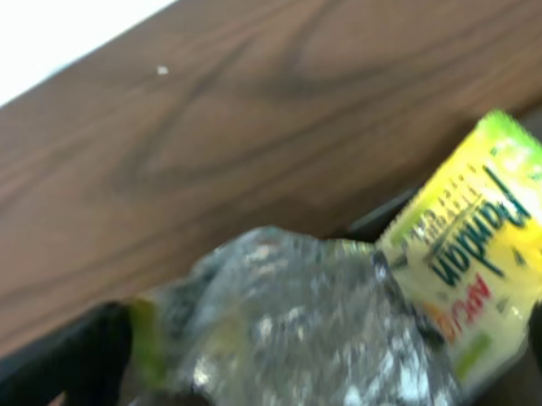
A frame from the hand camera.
What's the remaining forward stroke to the snack wrapper located at (494, 236)? (in inches)
~1.8 inches
Determine whether the snack wrapper located at (494, 236) is positioned to the right of the gripper in the frame. (Y/N)
Y
